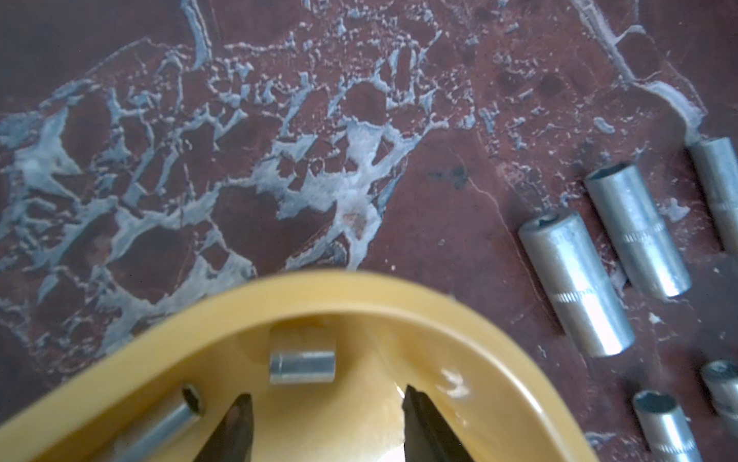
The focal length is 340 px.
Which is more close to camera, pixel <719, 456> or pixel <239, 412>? Pixel <239, 412>.
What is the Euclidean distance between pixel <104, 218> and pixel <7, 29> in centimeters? About 6.4 cm apart.
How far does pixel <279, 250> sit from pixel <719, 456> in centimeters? About 19.9 cm.
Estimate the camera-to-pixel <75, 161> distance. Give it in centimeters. I'd estimate 9.9 cm.
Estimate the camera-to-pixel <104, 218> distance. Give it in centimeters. Pixel <104, 218> sits about 10.1 cm away.
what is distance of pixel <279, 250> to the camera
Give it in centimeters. About 11.6 cm from the camera.
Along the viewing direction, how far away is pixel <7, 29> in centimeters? 9.3 cm.
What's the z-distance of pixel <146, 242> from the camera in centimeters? Approximately 10.5 cm.
